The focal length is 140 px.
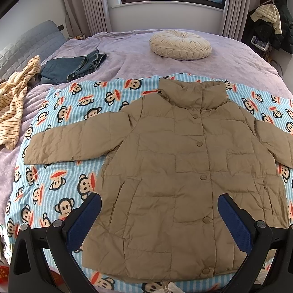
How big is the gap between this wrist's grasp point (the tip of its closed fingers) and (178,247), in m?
0.213

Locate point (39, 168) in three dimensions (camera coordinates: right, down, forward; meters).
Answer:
(-0.419, 0.077, 0.414)

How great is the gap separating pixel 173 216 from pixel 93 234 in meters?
0.202

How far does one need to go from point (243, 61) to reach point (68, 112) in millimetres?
1080

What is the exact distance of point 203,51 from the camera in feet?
1.909

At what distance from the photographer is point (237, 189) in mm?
281

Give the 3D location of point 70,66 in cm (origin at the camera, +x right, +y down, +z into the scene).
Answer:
(-50.3, -52.4, 69.3)

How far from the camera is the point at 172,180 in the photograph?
323 mm

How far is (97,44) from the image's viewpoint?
94.3 cm

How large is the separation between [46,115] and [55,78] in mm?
378

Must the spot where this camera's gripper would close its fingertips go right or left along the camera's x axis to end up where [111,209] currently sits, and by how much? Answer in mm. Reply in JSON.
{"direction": "left", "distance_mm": 98}

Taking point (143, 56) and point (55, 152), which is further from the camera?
point (143, 56)

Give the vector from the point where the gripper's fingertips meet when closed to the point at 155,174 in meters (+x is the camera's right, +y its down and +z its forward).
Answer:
(0.012, 0.027, 0.209)

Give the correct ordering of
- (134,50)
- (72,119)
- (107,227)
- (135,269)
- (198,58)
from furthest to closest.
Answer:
(134,50)
(198,58)
(72,119)
(107,227)
(135,269)

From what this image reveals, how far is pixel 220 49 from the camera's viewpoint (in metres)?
0.690

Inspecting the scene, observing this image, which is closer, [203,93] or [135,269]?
[135,269]

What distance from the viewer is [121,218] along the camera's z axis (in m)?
0.290

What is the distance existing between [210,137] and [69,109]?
1.820ft

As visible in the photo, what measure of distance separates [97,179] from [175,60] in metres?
0.708

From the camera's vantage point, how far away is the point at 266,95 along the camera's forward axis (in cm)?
46.2

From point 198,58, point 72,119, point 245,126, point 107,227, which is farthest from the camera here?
point 198,58

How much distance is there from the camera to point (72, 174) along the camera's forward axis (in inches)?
15.55

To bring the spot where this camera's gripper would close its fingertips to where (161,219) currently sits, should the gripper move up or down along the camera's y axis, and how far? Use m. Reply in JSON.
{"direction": "down", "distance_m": 0.122}

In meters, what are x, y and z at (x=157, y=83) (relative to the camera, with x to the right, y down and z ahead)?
(0.041, -0.259, 0.530)

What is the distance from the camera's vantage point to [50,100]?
1.896 feet

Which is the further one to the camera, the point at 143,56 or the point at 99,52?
the point at 99,52

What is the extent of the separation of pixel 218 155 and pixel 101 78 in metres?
0.629
